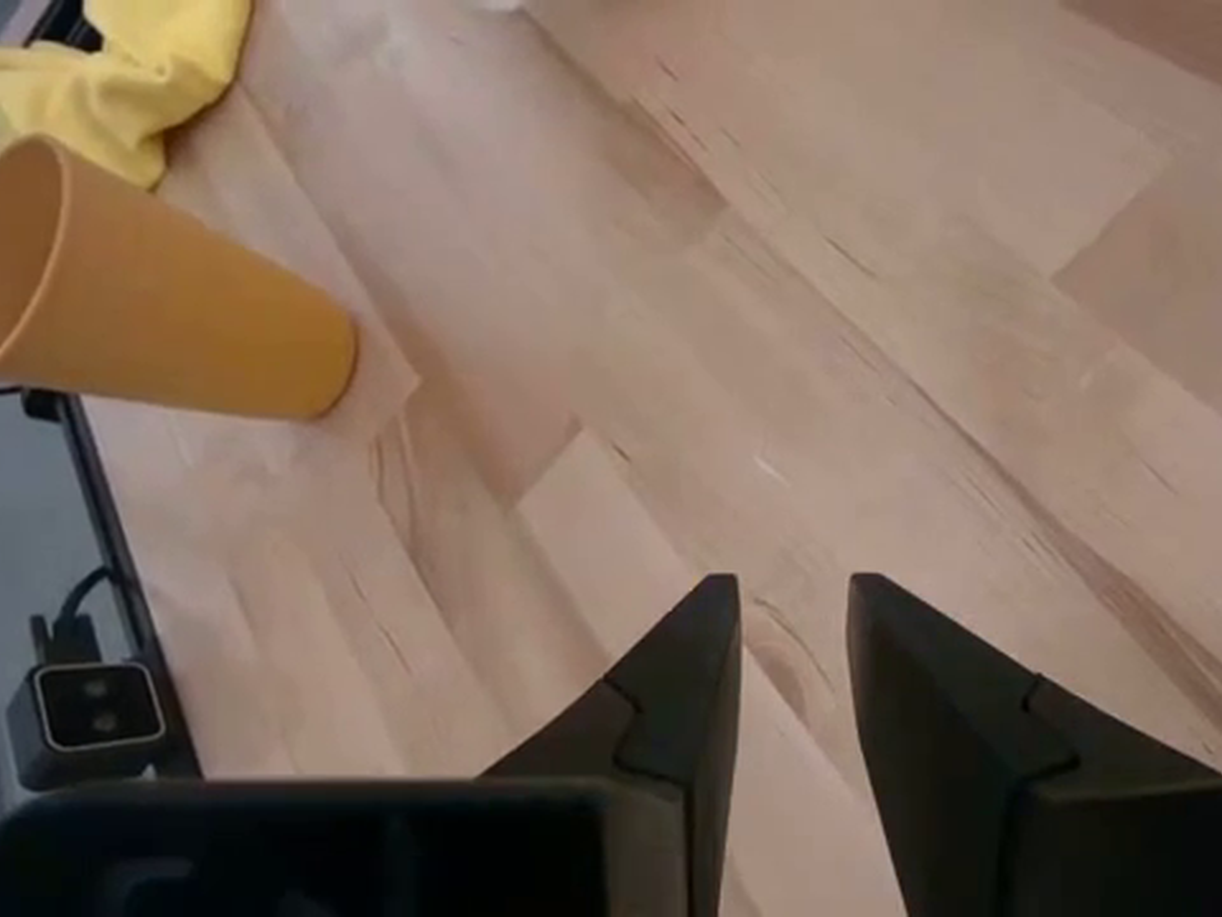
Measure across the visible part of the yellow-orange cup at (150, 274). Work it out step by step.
Actual span ≈ 7.3 cm
Endpoints: (133, 398), (161, 201)
Span in the image = √((161 − 133)² + (398 − 201)²) = 199 px
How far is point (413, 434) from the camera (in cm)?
34.4
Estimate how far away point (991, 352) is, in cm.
23.9
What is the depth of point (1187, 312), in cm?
21.7
